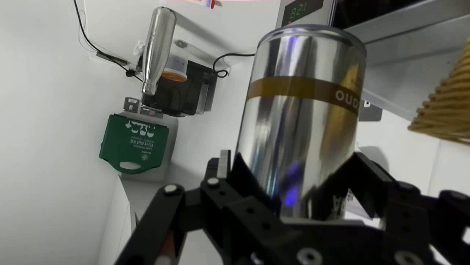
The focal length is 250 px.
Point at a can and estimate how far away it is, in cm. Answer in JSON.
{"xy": [300, 122], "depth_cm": 13.1}
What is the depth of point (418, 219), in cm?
8.9
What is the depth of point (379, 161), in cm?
46.8
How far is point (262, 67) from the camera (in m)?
0.147
